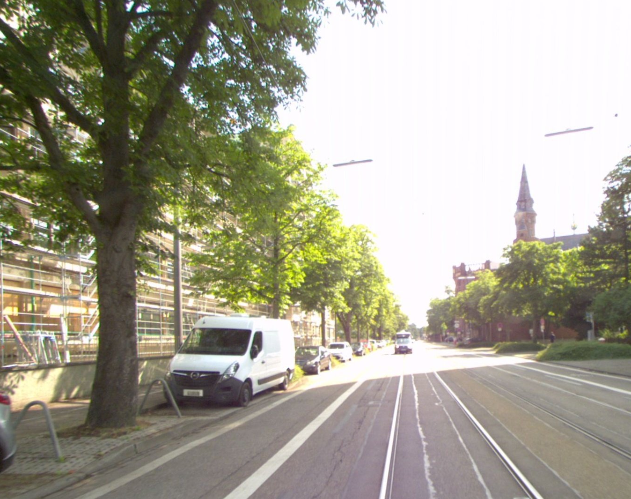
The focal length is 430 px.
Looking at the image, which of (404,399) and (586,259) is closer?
(404,399)

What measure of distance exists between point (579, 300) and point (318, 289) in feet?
79.1

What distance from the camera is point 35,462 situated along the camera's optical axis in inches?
261

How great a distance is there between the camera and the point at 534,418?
7696 millimetres

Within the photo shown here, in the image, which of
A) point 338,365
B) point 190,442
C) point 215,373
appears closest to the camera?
point 190,442

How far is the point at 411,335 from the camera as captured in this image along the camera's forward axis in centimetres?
4080

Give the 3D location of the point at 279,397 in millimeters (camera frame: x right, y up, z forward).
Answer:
(-1129, -4795, 13869)

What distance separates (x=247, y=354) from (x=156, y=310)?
22.7 meters

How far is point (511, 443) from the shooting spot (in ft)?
19.2

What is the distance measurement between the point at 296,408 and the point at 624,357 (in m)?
18.6

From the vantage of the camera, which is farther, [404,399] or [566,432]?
[404,399]

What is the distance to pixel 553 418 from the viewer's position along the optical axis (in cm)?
751

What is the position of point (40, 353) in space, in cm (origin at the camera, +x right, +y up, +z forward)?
(-1131, -457, 2037)

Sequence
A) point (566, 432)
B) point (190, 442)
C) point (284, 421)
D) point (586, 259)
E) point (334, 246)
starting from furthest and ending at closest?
point (586, 259), point (334, 246), point (284, 421), point (190, 442), point (566, 432)

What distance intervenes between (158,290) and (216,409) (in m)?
24.3

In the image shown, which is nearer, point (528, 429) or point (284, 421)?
point (528, 429)

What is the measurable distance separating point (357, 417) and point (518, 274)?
33190 mm

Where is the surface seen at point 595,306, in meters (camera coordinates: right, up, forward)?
(25.67, -4.67, 34.68)

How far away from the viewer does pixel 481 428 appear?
7068 mm

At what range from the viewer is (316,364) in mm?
20442

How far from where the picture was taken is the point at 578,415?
24.8 feet

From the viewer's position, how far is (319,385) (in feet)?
53.1

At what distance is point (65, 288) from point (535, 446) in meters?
25.9
